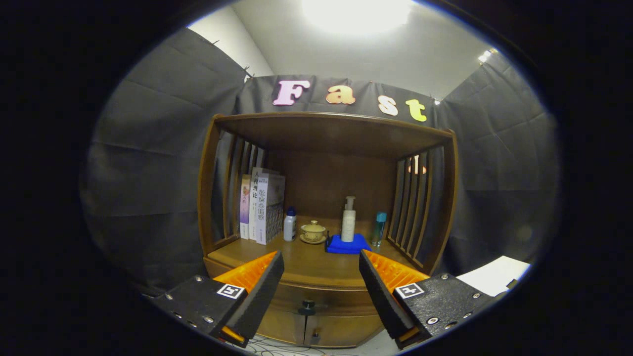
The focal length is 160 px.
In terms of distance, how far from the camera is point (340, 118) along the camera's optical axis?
0.272 m

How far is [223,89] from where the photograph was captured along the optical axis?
0.852 metres

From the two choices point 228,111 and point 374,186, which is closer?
point 374,186

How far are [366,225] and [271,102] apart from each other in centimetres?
116.7

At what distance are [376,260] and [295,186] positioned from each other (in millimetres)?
528

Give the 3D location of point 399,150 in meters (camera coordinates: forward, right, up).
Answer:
(0.440, 0.239, 0.118)

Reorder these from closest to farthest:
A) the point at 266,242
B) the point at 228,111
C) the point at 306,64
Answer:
1. the point at 266,242
2. the point at 228,111
3. the point at 306,64

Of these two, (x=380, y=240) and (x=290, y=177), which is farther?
(x=290, y=177)

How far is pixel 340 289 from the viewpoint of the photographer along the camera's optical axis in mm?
266

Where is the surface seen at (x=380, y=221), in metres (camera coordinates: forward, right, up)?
(0.502, 0.197, -0.142)

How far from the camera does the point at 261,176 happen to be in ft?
1.446

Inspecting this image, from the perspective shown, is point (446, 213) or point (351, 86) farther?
point (351, 86)

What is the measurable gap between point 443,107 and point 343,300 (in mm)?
1642

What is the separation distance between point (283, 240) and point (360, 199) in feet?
1.092

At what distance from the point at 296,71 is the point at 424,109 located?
1945 millimetres

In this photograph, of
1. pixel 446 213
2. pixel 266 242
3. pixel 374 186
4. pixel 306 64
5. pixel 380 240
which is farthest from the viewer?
pixel 306 64

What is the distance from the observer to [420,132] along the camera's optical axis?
27.0cm

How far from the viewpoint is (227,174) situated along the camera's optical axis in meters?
0.384

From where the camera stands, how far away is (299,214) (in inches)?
24.44

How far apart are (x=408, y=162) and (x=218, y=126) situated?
0.570m

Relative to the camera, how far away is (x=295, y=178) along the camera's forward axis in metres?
0.623

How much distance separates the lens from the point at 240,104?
1001mm

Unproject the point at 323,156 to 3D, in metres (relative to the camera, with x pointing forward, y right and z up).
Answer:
(0.614, 0.011, 0.121)
